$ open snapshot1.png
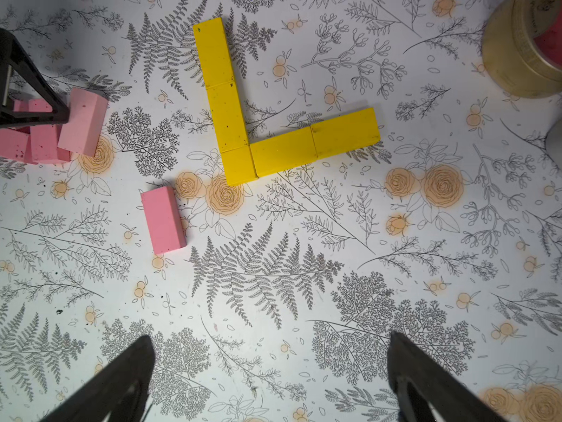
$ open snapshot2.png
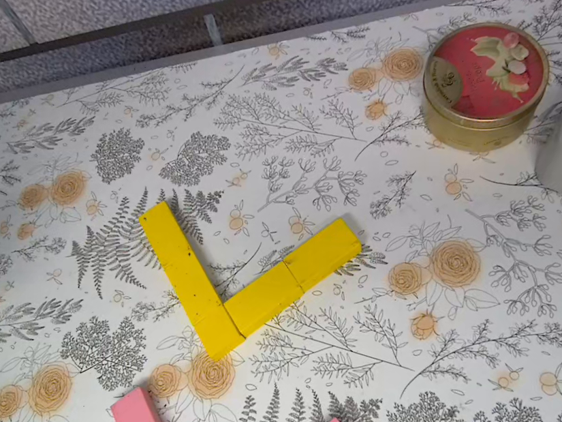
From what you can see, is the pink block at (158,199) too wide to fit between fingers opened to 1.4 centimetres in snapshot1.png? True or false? true
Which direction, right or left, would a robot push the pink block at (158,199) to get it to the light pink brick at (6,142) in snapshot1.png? left
